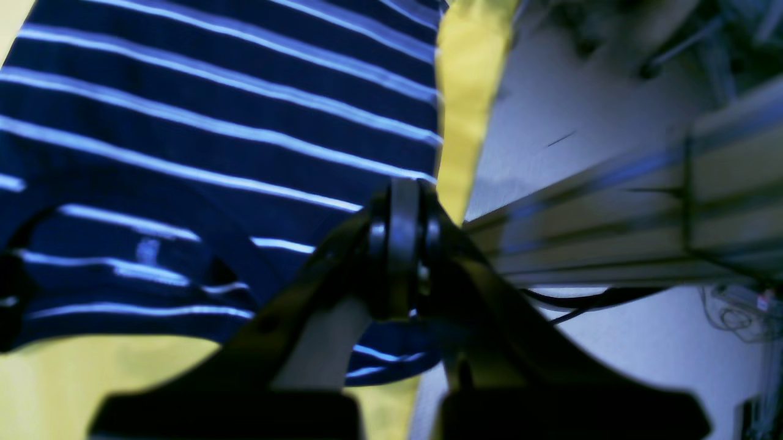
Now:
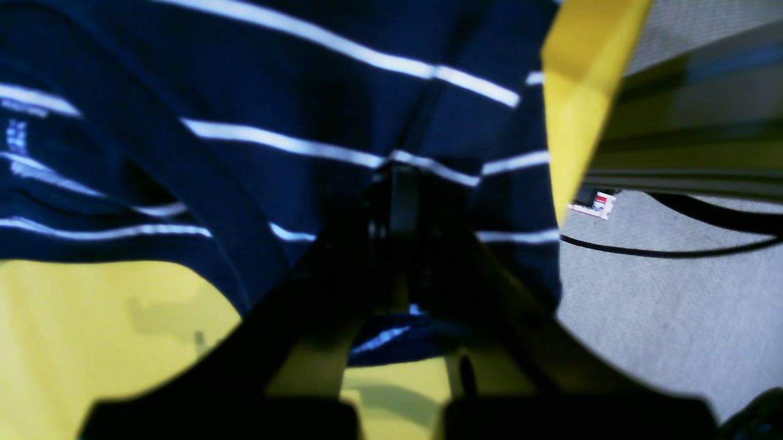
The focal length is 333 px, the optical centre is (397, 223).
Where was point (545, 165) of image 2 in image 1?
hidden
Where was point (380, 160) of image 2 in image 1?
hidden
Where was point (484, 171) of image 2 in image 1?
hidden
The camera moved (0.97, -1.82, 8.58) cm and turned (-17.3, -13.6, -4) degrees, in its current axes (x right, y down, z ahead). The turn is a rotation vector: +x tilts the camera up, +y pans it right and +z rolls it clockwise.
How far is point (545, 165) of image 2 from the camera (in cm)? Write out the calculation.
In image 1: hidden, so can't triangulate
Depth ≈ 11.6 cm
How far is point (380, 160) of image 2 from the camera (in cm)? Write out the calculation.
In image 1: hidden, so can't triangulate
Depth ≈ 10.9 cm
